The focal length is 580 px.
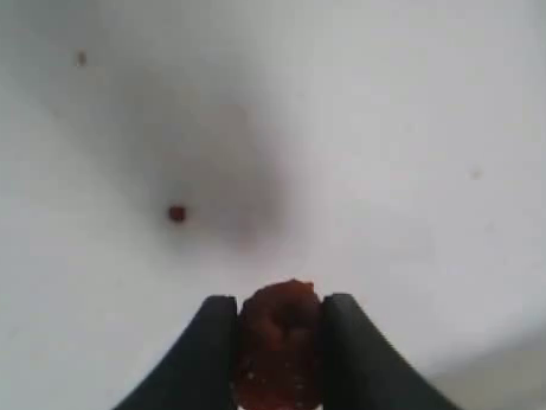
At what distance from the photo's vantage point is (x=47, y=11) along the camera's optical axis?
126 mm

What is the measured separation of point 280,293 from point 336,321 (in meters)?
0.01

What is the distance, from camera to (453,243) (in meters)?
0.15

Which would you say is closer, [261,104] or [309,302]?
[309,302]

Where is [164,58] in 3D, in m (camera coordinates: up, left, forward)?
(0.033, 0.025, 0.131)

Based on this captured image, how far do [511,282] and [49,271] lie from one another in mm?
114

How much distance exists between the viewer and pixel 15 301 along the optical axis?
0.14 metres

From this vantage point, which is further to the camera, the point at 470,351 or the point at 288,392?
the point at 470,351

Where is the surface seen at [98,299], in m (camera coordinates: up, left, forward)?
(-0.023, 0.042, 0.143)

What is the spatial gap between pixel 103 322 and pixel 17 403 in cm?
3.0

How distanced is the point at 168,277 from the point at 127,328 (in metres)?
0.02

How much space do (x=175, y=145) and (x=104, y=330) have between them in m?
0.05

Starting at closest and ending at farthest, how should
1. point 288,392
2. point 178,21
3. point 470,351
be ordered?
point 288,392
point 178,21
point 470,351

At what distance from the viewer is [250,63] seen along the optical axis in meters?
0.13

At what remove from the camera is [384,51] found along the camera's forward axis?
0.442ft

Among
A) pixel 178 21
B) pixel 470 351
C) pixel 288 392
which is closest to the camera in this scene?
pixel 288 392

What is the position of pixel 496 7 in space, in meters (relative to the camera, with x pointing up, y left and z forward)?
(0.046, -0.052, 0.135)

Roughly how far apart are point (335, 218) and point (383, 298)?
24 mm

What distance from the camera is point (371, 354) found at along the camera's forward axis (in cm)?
9.2

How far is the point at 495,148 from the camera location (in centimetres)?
14.2

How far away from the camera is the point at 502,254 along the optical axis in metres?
0.15

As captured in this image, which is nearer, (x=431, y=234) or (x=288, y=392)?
(x=288, y=392)

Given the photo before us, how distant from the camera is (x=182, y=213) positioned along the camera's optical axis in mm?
139
